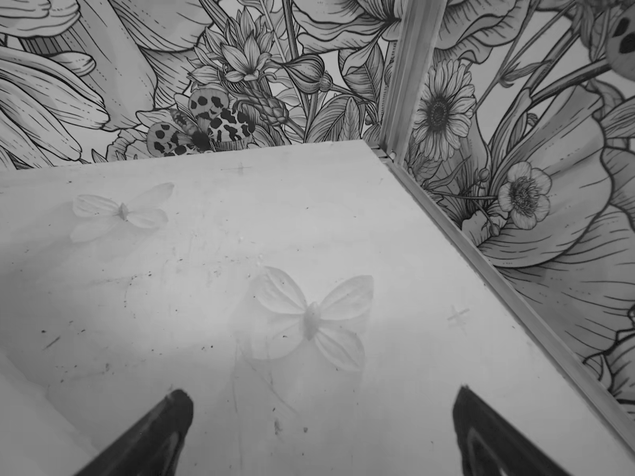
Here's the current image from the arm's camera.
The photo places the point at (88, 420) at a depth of 160 mm.
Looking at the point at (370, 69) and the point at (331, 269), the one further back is the point at (370, 69).
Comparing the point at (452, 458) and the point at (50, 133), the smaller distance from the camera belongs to the point at (452, 458).
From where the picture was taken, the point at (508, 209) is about 292 mm away.
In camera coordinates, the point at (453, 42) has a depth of 328 mm.
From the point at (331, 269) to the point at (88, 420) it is 190 mm.
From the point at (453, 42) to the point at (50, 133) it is 517 mm.
